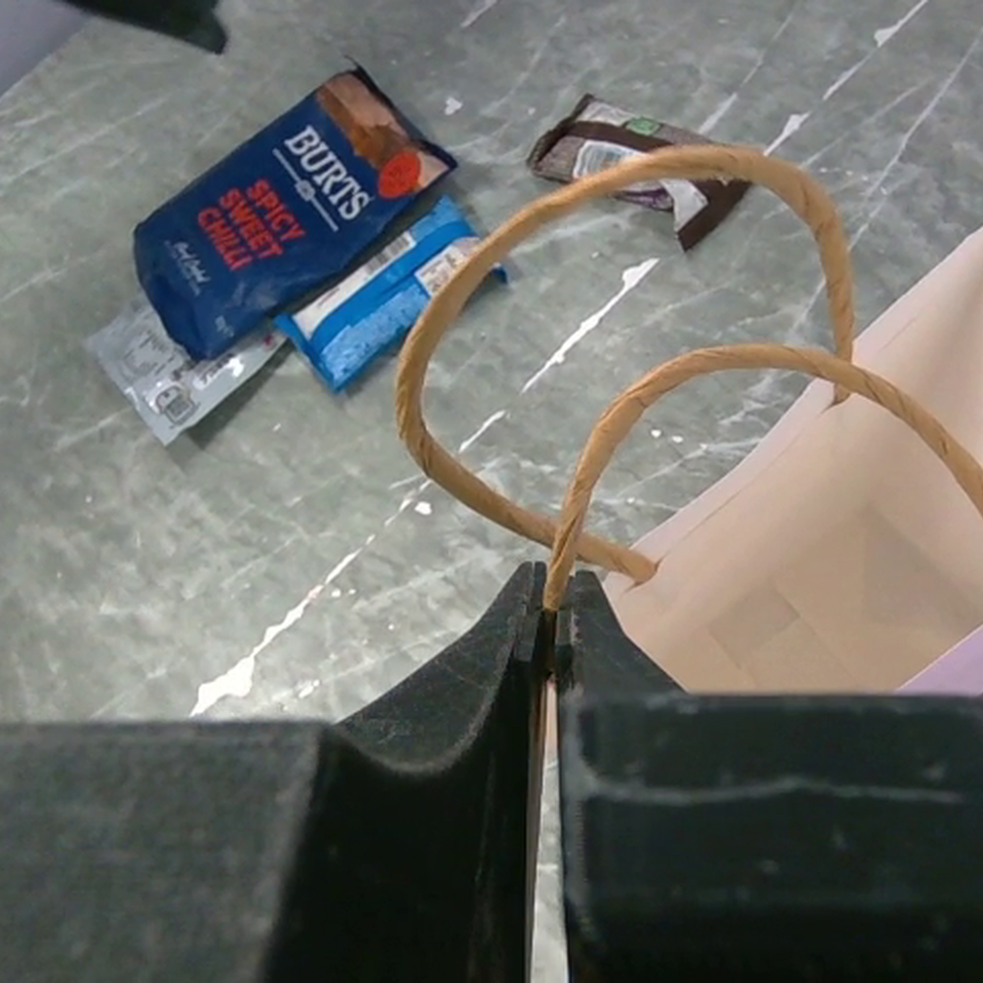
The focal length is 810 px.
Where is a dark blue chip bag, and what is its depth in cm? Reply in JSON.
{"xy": [281, 216], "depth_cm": 46.7}
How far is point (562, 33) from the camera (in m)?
0.491
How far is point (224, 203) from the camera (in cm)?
47.5
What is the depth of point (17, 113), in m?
0.590
